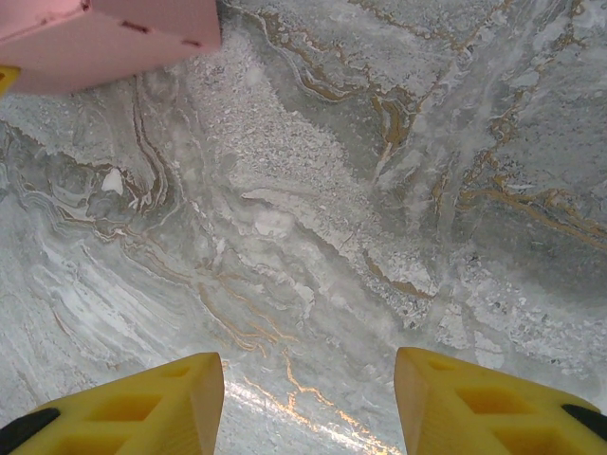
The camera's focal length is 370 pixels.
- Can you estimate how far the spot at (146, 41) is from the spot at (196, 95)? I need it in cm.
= 4.6
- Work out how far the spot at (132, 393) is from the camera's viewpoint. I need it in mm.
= 72
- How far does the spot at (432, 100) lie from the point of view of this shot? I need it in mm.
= 184
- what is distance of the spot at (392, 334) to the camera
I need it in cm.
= 18.1
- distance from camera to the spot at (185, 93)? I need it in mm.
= 246
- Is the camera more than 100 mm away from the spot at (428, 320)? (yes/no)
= yes
